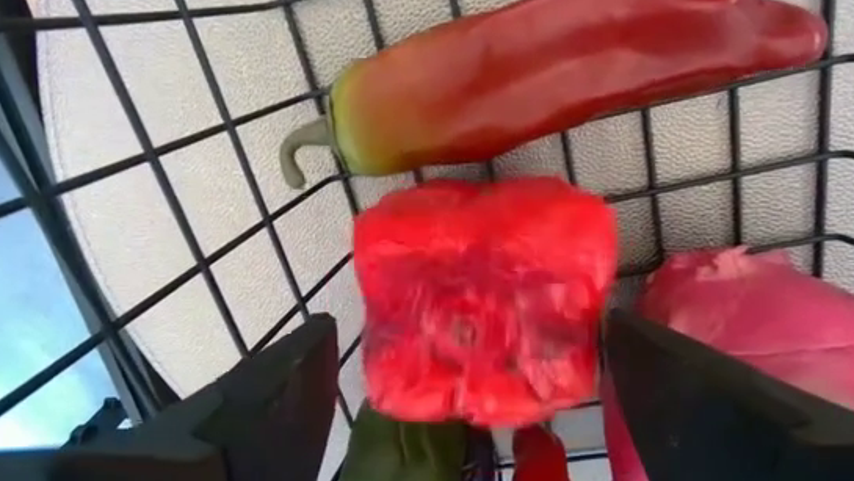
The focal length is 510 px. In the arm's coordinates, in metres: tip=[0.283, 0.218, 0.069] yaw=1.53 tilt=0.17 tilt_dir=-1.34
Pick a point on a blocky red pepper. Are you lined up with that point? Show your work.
Blocky red pepper: at (486, 298)
Where the gripper would land: (476, 340)
Error right in the picture ≈ 0.002 m
Error up in the picture ≈ 0.008 m
Picture right, in the arm's axes = (cos(yaw), sin(yaw)) = (cos(1.53), sin(1.53)) = (0.041, 0.999)
Picture up, in the arm's axes = (-sin(yaw), cos(yaw)) = (-0.999, 0.041)
Move = error right · picture right + error up · picture up = 0.002 · (0.041, 0.999) + 0.008 · (-0.999, 0.041) = (-0.008, 0.002) m
Target = tip + move = (0.283, 0.218) + (-0.008, 0.002) = (0.275, 0.220) m
Length of the move = √((-0.008)² + 0.002²) = 0.008 m
Lined up (within 0.02 m)? 0.008 < 0.02, so yes
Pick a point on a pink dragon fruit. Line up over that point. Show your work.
Pink dragon fruit: at (790, 331)
Where the gripper would land: (476, 340)
Error right in the picture ≈ 0.072 m
Error up in the picture ≈ -0.003 m
Picture right, in the arm's axes = (cos(yaw), sin(yaw)) = (cos(1.53), sin(1.53)) = (0.041, 0.999)
Picture up, in the arm's axes = (-sin(yaw), cos(yaw)) = (-0.999, 0.041)
Move = error right · picture right + error up · picture up = 0.072 · (0.041, 0.999) + (-0.003) · (-0.999, 0.041) = (0.006, 0.072) m
Target = tip + move = (0.283, 0.218) + (0.006, 0.072) = (0.289, 0.290) m
Length of the move = √(0.006² + 0.072²) = 0.072 m
Lined up to begin with (within 0.02 m)? 0.072 ≥ 0.02, so no
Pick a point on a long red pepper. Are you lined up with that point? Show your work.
Long red pepper: at (557, 65)
Where the gripper would land: (476, 340)
Error right in the picture ≈ 0.015 m
Error up in the picture ≈ 0.054 m
Picture right, in the arm's axes = (cos(yaw), sin(yaw)) = (cos(1.53), sin(1.53)) = (0.041, 0.999)
Picture up, in the arm's axes = (-sin(yaw), cos(yaw)) = (-0.999, 0.041)
Move = error right · picture right + error up · picture up = 0.015 · (0.041, 0.999) + 0.054 · (-0.999, 0.041) = (-0.053, 0.017) m
Target = tip + move = (0.283, 0.218) + (-0.053, 0.017) = (0.230, 0.235) m
Length of the move = √((-0.053)² + 0.017²) = 0.056 m
Lined up (within 0.02 m)? 0.056 ≥ 0.02, so no
